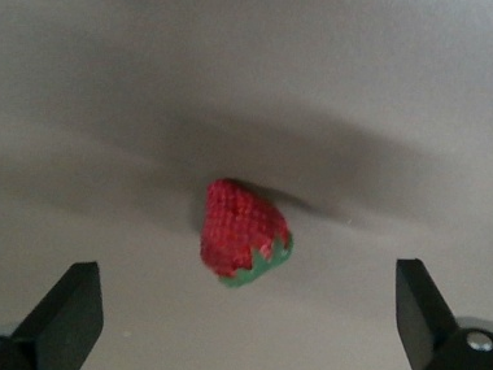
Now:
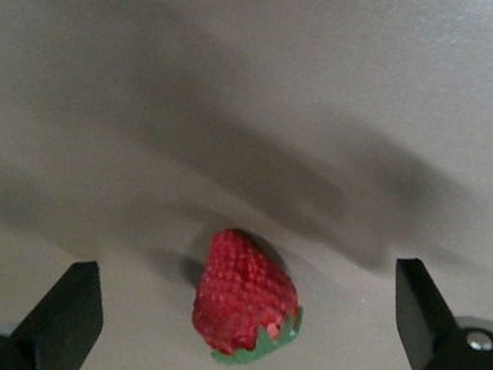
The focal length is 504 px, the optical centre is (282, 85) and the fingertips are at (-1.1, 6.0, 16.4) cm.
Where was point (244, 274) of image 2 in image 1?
[234, 210]
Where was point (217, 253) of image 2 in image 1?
[211, 199]
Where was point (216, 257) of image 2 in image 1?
[210, 202]
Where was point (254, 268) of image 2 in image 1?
[243, 204]
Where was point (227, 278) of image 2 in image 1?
[221, 215]
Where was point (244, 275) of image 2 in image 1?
[234, 211]
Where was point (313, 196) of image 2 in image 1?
[293, 155]
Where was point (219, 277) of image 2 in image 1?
[214, 216]
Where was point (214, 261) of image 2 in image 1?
[209, 205]
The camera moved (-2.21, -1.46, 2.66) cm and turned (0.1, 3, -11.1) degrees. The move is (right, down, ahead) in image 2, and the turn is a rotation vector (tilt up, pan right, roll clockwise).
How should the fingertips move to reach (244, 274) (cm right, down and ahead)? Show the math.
Match in image 1: (234, 210)
Lens distortion: small
Corrected for the turn = (234, 210) rotated by (-0.1, -3, 11.1) degrees = (184, 198)
Disparity in y = 198 - 274 = -76 px
Pixels from centre = 198 - 85 = 113 px
Depth = (focal length * move down - pixels from centre * move ahead) / disparity = (504 * (-1.46) - 113 * 2.66) / (-76) = (-735.84 - 300.58) / (-76) = -1036.42 / (-76) = 13.6 cm
Right of the camera = (x - centre x) * depth / focal length = (244 - 282) * 13.6 / 504 = -1.0 cm
Down from the camera = (y - centre y) * depth / focal length = (274 - 85) * 13.6 / 504 = 5.1 cm
Offset = (right, down, depth) - fingertips = (-1.0, 5.1, 13.6) - (-1.1, 6.0, 16.4) = (0.1, -0.9, -2.8) cm
Between the fingers? maybe
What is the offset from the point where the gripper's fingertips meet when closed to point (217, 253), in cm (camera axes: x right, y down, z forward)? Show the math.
Match in image 1: (211, 199)
Lens distortion: small
Corrected for the turn = (211, 199) rotated by (-0.1, -3, 11.1) degrees = (163, 183)
Disparity in y = 183 - 253 = -70 px
Pixels from centre = 183 - 85 = 98 px
Depth = (focal length * move down - pixels from centre * move ahead) / disparity = (504 * (-1.46) - 98 * 2.66) / (-70) = (-735.84 - 260.68) / (-70) = -996.52 / (-70) = 14.2 cm
Right of the camera = (x - centre x) * depth / focal length = (217 - 282) * 14.2 / 504 = -1.8 cm
Down from the camera = (y - centre y) * depth / focal length = (253 - 85) * 14.2 / 504 = 4.7 cm
Offset = (right, down, depth) - fingertips = (-1.8, 4.7, 14.2) - (-1.1, 6.0, 16.4) = (-0.7, -1.3, -2.2) cm
Between the fingers? maybe
